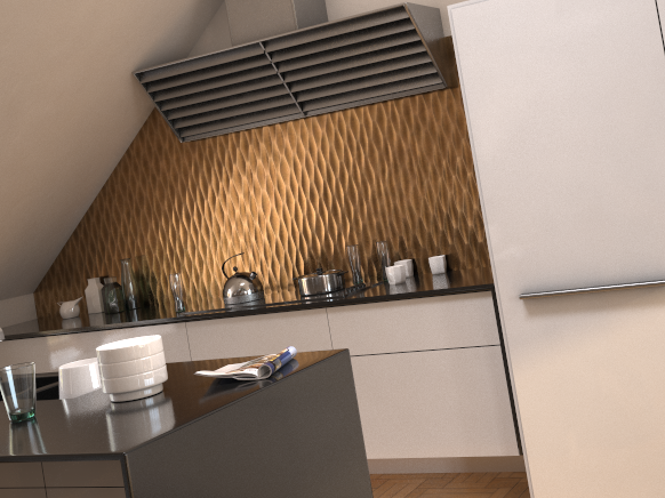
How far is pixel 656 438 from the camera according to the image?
140 inches

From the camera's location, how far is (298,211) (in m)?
5.07

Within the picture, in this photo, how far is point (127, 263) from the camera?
5558 mm

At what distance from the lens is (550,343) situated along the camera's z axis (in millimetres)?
3703

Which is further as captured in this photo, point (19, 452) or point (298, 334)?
point (298, 334)

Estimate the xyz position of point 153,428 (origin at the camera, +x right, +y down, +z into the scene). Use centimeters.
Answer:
(-41, 41, 240)

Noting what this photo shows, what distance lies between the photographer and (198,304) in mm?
5195

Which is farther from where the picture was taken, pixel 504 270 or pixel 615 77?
pixel 504 270

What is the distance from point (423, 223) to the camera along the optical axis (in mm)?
4745

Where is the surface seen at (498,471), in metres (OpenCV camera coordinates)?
(0.76, 1.00, 4.72)

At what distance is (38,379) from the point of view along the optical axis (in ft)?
11.9

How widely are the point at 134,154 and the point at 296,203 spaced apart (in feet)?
3.47

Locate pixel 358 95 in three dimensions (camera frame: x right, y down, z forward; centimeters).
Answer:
(12, -73, 474)

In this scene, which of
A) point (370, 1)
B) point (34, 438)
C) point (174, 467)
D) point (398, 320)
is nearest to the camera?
point (174, 467)

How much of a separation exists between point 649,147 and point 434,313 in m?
1.14

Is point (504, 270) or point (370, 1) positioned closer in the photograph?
point (504, 270)

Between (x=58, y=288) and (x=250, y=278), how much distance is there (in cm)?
162

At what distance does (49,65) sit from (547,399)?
8.49ft

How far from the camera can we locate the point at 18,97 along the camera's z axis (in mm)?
4540

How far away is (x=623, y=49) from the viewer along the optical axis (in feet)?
11.2

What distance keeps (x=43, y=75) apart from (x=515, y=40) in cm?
218

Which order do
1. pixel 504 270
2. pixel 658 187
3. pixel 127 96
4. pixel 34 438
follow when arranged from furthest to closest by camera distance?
1. pixel 127 96
2. pixel 504 270
3. pixel 658 187
4. pixel 34 438

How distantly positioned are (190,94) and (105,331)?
1.29 m
